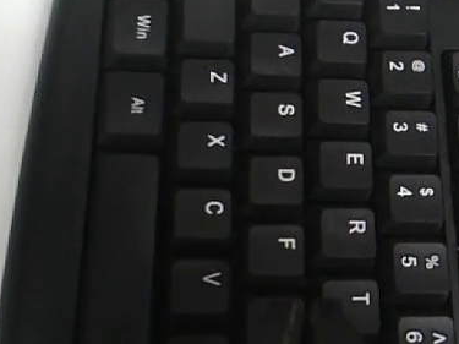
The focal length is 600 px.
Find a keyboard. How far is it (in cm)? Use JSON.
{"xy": [277, 119], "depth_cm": 16.7}
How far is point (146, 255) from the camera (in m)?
0.15
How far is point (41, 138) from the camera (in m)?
0.17
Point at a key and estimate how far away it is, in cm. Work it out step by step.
Location: (135, 37)
Edges: (107, 32), (167, 35)
Span in pixels = √((167 - 107)² + (35 - 32)²) = 60 px
True span ≈ 1.7 cm
Depth = focal length × true span / span in pixels = 600 × 1.7 / 60 = 17.0 cm
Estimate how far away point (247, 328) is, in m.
0.15
